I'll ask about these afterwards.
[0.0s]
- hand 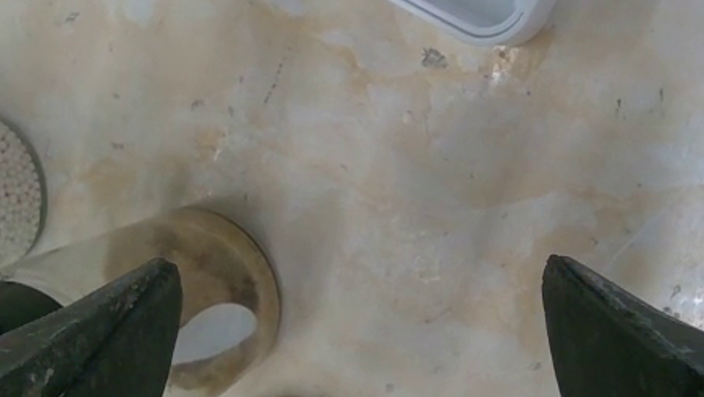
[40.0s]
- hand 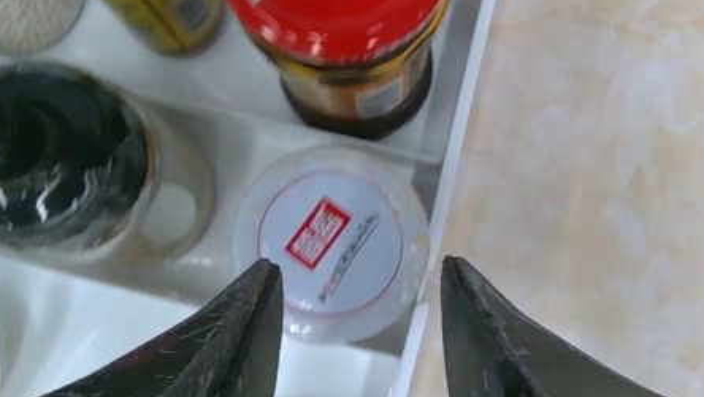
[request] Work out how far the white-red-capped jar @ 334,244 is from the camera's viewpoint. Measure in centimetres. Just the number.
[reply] 21.0
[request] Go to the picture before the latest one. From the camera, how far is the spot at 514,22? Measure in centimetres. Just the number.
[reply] 16.0
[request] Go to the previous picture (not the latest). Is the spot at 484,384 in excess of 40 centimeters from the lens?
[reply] No
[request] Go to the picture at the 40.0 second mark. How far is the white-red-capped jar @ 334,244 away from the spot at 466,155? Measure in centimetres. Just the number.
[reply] 12.2
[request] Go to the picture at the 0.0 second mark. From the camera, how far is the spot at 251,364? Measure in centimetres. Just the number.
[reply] 24.2
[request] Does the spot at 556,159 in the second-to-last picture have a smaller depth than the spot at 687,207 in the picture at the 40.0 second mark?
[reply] Yes
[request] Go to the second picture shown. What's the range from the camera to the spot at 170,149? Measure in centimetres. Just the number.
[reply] 24.8
